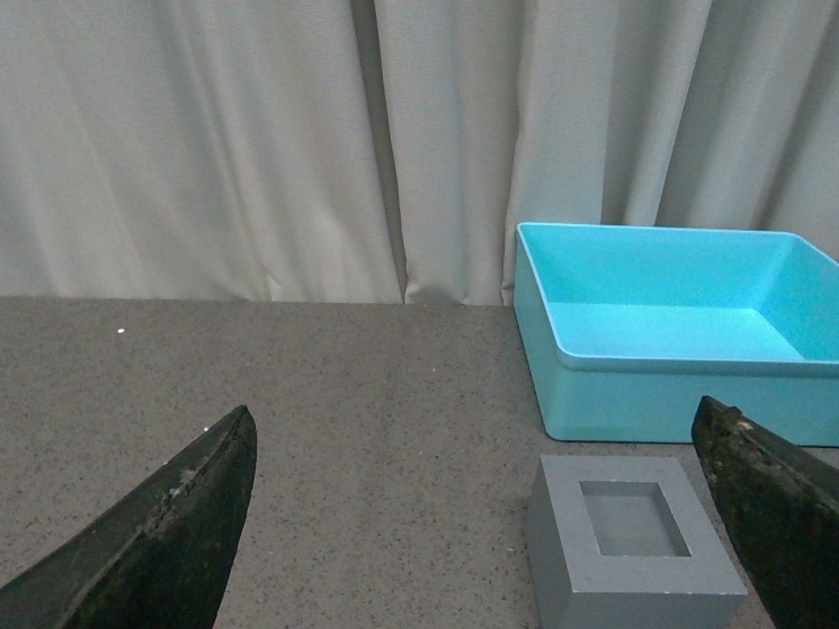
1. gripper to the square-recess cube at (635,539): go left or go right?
Right
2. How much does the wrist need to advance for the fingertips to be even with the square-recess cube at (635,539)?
123 mm
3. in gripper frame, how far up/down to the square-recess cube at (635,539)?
Down 197 mm
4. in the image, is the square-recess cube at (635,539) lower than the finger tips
Yes
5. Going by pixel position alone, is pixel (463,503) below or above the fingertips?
Below
